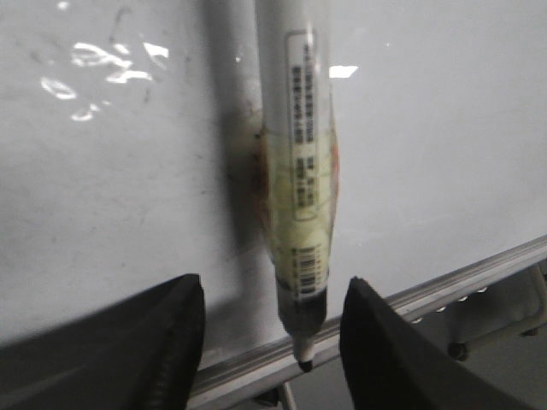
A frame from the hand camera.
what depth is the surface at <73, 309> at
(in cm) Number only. 9.8
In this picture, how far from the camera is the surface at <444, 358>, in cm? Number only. 7.8
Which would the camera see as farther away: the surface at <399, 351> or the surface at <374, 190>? surface at <374, 190>
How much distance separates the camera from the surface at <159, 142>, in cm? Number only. 9.5
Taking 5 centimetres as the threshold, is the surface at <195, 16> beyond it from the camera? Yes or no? yes
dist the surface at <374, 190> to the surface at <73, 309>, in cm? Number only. 10.0
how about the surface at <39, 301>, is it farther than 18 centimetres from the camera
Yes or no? no
